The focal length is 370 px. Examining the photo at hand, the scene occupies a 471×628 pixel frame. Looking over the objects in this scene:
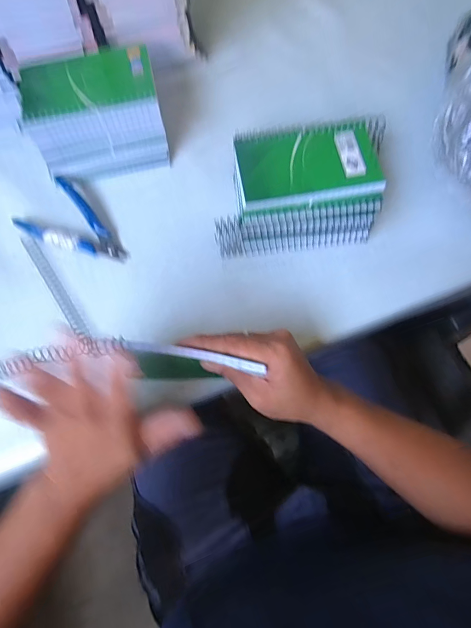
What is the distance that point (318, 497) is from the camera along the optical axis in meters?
0.41

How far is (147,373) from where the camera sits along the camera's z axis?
339 mm

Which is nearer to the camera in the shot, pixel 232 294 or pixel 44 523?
pixel 44 523

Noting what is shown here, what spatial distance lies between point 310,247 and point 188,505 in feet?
1.07

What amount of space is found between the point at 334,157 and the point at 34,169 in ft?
1.12

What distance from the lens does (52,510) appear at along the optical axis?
25.8 cm

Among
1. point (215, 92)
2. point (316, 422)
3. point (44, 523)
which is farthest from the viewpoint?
point (215, 92)

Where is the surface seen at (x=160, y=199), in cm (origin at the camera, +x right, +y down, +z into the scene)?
(-8.4, -12.8, 41.1)

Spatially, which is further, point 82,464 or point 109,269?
point 109,269

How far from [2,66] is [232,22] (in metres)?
0.30

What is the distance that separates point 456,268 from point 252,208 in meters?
0.24

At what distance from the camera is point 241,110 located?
454 mm

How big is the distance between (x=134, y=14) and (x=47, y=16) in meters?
0.08

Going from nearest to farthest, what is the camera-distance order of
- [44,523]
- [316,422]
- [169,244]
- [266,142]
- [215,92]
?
[44,523]
[316,422]
[266,142]
[169,244]
[215,92]

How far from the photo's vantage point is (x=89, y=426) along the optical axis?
0.774ft

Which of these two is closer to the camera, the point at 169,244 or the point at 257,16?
the point at 169,244

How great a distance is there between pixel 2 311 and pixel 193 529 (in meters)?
0.31

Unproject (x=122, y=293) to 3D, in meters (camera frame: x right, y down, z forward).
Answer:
(-0.117, -0.021, 0.379)

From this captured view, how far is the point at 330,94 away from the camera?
45.1cm

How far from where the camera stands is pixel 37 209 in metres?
0.41

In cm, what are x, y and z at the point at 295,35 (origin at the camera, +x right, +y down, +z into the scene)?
(7.8, -36.6, 48.2)

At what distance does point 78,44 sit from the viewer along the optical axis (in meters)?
0.38

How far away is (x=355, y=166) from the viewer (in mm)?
343
